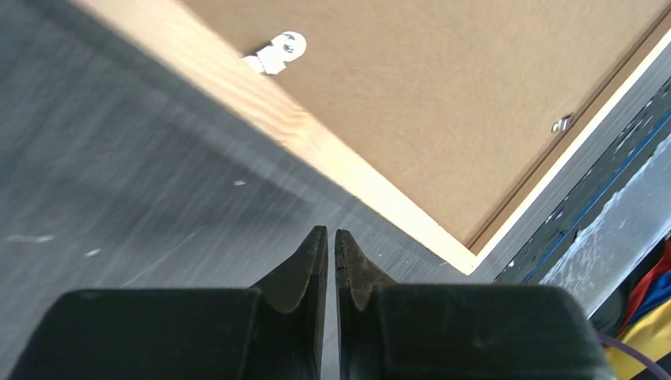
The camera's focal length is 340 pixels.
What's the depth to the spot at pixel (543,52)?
184 mm, roughly.
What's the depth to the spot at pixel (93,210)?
113 mm, roughly.
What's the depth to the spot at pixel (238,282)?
162 mm, roughly.
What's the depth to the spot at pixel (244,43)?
104 mm, roughly.
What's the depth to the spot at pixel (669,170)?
460 mm, roughly.
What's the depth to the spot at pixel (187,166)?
123 mm, roughly.
